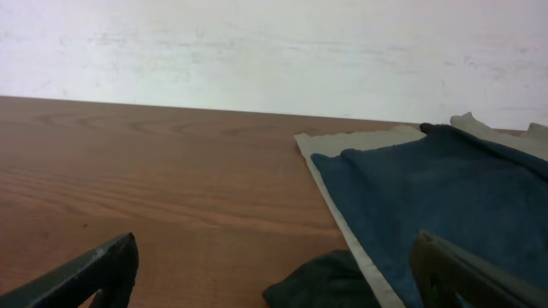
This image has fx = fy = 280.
Is it the spot at pixel column 290, row 201 or the spot at pixel column 164, row 85 that's closer to the camera?
(A) the spot at pixel column 164, row 85
(B) the spot at pixel column 290, row 201
-> B
How far is the spot at pixel column 201, row 281 from me, looking through this camera?
(A) 10.4in
(B) 6.2in
-> A
How far off is the spot at pixel column 394, row 141 from whoever took this picture?
(A) 32.9in
(B) 18.9in
-> B
Estimate depth: the spot at pixel column 328, row 72.
(A) 21.4in
(B) 42.3in
-> A
Please compute the straight-line distance between the spot at pixel column 328, row 72 and the spot at pixel column 394, row 141.
(A) 3.6in
(B) 7.2in
(C) 1.7in
-> B
what depth is the spot at pixel column 369, row 123 at
(A) 11.3in
(B) 22.5in
(C) 2.8in
(D) 5.6in
-> B
